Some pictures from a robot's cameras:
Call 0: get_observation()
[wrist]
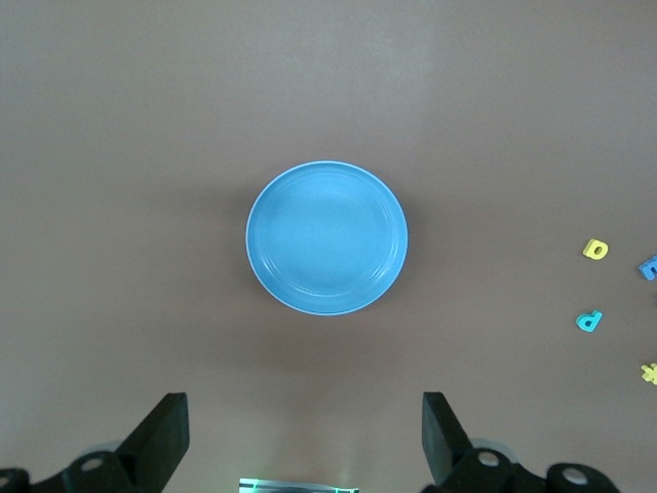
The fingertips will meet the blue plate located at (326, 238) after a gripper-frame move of 0.1 inches to the right, 1.9 inches up and 13.6 inches forward.
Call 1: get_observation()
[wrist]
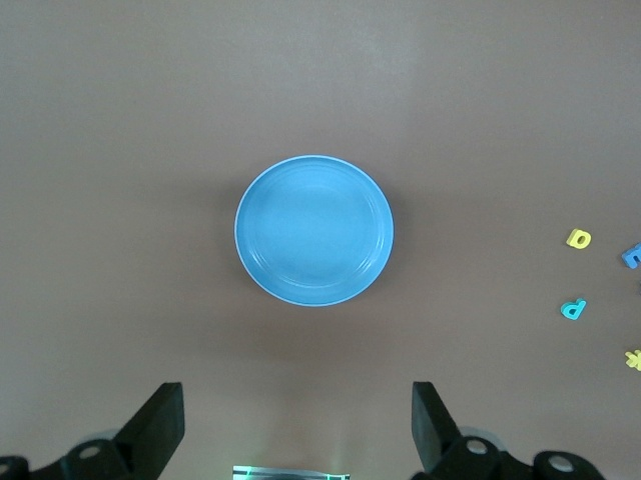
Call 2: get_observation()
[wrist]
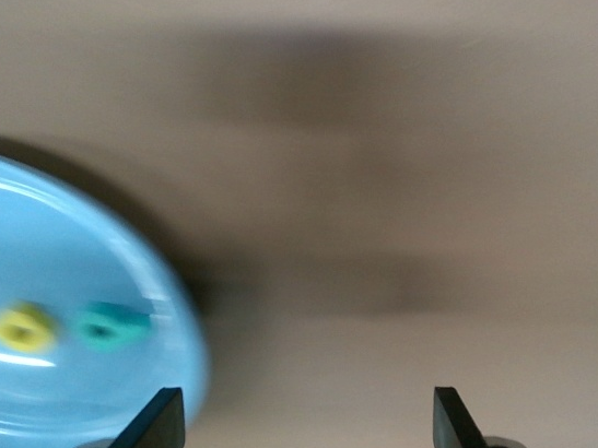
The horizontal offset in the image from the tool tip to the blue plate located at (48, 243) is 4.8 inches to the left.
